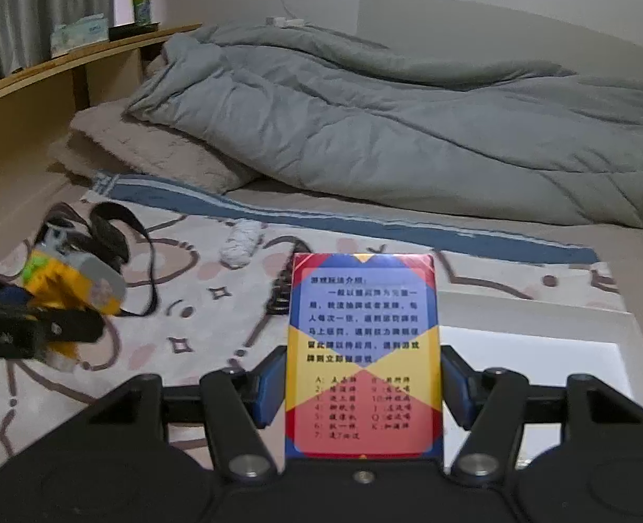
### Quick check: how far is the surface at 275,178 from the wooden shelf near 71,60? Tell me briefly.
approx 617 mm

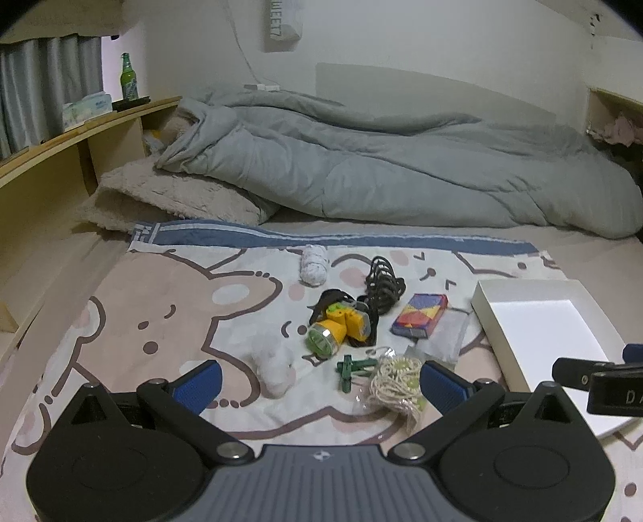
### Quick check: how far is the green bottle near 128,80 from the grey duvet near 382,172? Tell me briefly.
approx 1059 mm

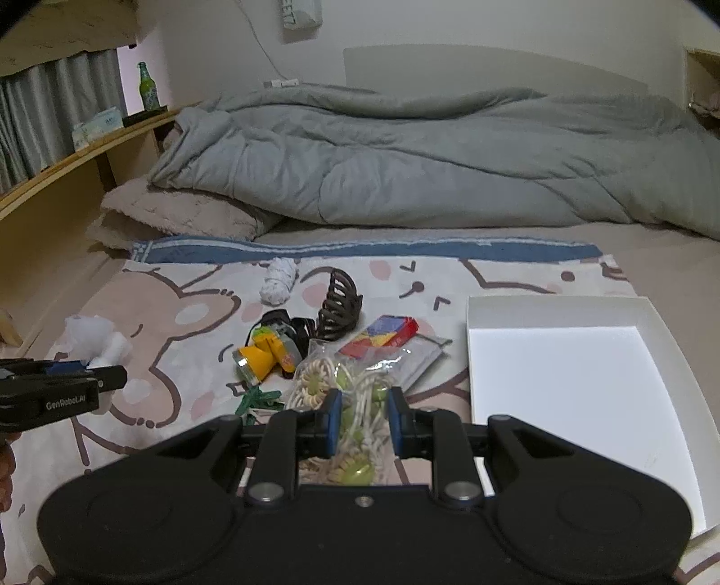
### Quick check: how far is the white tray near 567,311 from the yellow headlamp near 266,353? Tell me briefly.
approx 384 mm

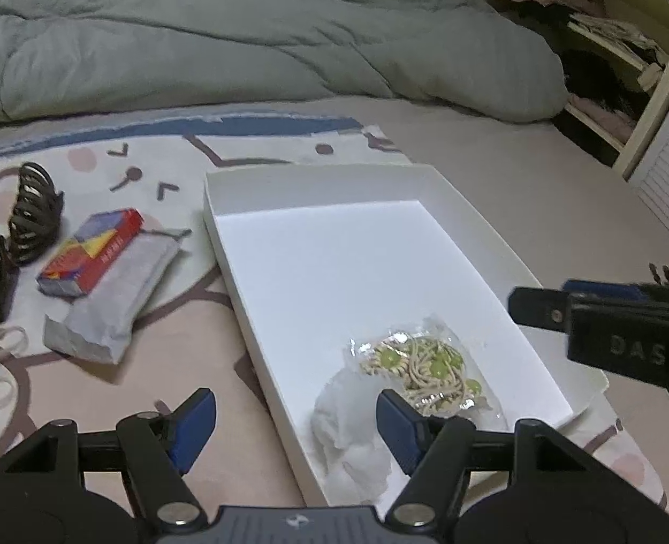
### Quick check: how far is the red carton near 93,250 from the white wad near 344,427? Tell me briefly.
approx 226 mm

